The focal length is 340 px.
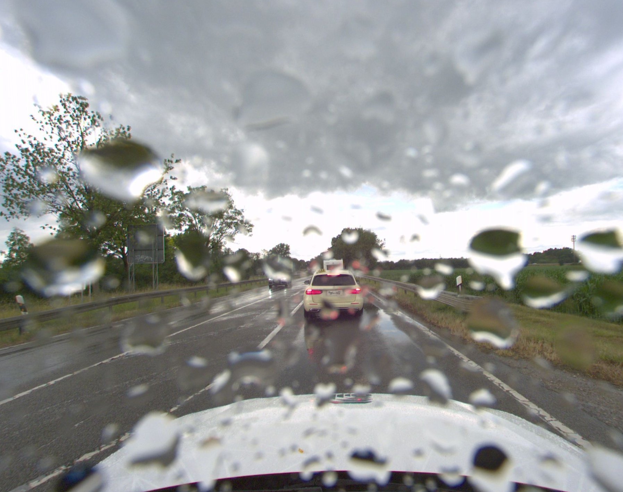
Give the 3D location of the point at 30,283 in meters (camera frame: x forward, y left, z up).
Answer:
(33.03, 25.60, -3.47)

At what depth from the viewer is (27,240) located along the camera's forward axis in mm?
34711

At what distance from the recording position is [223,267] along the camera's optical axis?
2686 inches

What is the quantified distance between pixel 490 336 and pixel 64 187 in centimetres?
2243

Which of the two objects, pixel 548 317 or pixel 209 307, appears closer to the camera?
pixel 548 317

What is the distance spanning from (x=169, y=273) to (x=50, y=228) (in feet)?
137

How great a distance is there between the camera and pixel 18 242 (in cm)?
3343

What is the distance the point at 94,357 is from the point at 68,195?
59.6ft

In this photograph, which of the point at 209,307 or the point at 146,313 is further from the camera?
the point at 209,307

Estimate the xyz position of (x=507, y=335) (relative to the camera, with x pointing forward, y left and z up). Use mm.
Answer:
(6092, -3773, -1697)

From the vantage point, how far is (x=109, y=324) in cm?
1170

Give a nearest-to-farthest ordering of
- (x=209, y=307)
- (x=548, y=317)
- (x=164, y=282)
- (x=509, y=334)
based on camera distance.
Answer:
(x=509, y=334)
(x=548, y=317)
(x=209, y=307)
(x=164, y=282)

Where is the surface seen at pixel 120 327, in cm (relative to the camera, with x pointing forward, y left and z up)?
(1038, 563, -241)

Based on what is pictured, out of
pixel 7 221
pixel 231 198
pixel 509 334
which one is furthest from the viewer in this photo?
pixel 231 198

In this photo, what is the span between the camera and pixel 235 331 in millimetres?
8495

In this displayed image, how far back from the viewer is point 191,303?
18333 millimetres

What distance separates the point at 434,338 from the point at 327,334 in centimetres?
235

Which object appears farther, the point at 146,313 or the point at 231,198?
the point at 231,198

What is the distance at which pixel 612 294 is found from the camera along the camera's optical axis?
11.3 metres

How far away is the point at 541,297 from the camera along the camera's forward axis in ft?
53.4

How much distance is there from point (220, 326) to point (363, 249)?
64117mm

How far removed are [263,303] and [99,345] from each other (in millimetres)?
8972

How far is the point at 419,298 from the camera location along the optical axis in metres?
13.5
